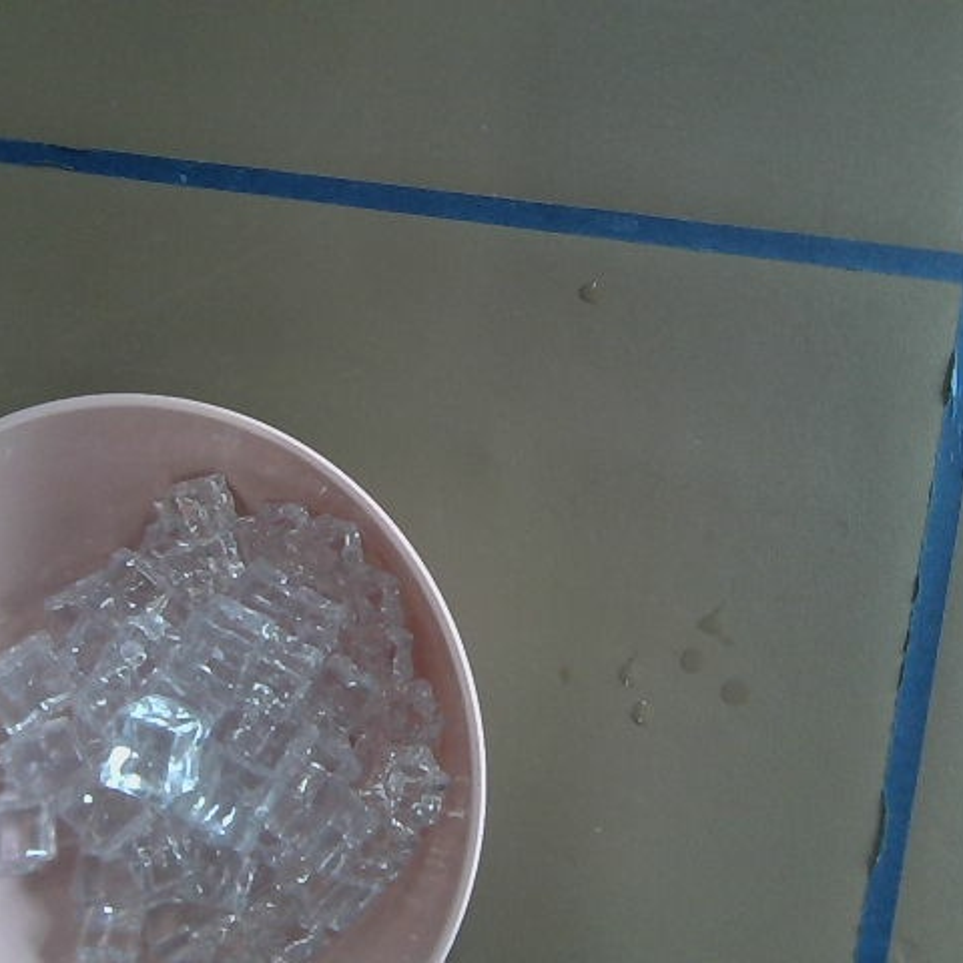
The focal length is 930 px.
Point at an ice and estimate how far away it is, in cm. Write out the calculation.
Position in the image: (13, 831)
Endpoints: (13, 799), (13, 875)
Size in pixels = 875 − 799 = 76 px
Physical size ≈ 2.5 cm
Distance = focal length × physical size ÷ size in pixels = 930 × 2.5 ÷ 76 = 30.6 cm
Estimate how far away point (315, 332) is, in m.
0.347
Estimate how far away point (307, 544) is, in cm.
30.4
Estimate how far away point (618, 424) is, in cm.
33.0
